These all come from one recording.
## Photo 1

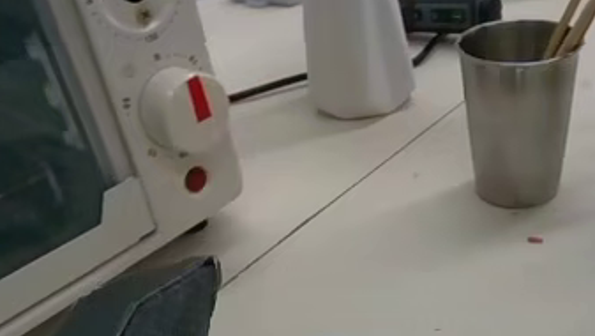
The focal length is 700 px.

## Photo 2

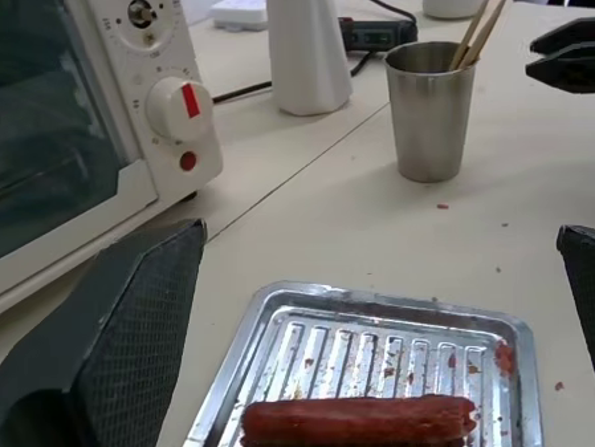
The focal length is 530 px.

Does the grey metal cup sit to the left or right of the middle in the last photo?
Right.
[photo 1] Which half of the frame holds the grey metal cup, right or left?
Right.
